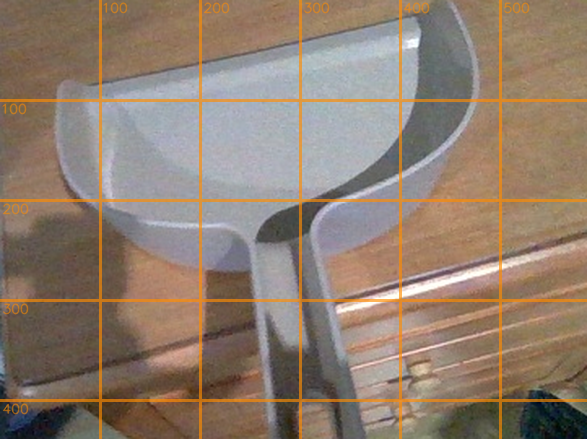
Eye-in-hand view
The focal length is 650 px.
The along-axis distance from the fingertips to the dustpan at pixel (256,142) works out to 0.290 m.
